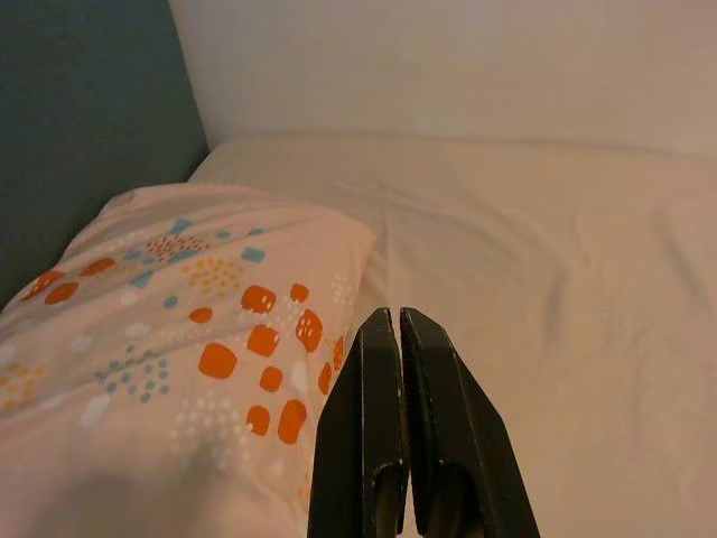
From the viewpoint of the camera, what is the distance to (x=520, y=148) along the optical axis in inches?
33.46

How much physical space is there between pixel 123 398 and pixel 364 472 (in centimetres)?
33.7

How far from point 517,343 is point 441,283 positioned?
126 mm

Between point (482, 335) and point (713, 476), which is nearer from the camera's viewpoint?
point (713, 476)

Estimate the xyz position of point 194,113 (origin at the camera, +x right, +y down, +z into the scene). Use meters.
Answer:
(-0.300, -0.276, 0.827)

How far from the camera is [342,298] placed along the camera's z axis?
50.5 cm

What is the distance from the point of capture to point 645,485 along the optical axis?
0.41m

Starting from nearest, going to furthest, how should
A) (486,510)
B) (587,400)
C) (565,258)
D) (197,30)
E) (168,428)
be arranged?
1. (486,510)
2. (168,428)
3. (587,400)
4. (565,258)
5. (197,30)

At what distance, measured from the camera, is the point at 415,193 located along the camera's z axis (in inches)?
30.15

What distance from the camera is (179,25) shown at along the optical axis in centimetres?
76.3

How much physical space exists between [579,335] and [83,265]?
1.832 ft

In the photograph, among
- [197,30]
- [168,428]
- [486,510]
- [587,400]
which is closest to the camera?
[486,510]

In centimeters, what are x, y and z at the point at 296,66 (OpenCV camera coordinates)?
(-11.1, -35.3, 80.7)

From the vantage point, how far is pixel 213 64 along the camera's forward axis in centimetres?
81.6

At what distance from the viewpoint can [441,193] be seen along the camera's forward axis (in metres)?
0.76

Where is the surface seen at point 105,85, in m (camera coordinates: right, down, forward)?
(-0.321, -0.227, 0.572)

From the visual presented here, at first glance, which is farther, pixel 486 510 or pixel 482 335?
pixel 482 335

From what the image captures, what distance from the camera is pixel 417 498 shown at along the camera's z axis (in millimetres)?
76

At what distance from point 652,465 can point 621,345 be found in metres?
0.14

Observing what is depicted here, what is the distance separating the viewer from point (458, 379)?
81 millimetres

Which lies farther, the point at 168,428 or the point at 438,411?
the point at 168,428

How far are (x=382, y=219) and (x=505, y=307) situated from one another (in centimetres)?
24.3

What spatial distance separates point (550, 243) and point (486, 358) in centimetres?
23.0
